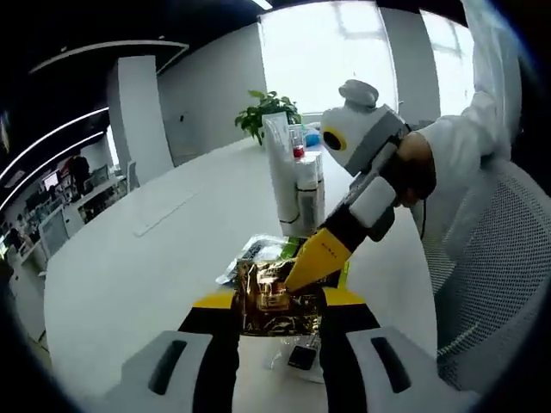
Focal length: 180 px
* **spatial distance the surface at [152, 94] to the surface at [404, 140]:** 339cm
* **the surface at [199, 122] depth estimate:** 276cm
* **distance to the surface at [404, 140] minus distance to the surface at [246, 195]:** -34cm
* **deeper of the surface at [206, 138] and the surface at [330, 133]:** the surface at [206, 138]
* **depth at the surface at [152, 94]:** 201cm
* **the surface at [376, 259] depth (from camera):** 22cm
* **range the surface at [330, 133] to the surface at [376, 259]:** 18cm
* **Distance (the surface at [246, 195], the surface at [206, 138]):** 295cm
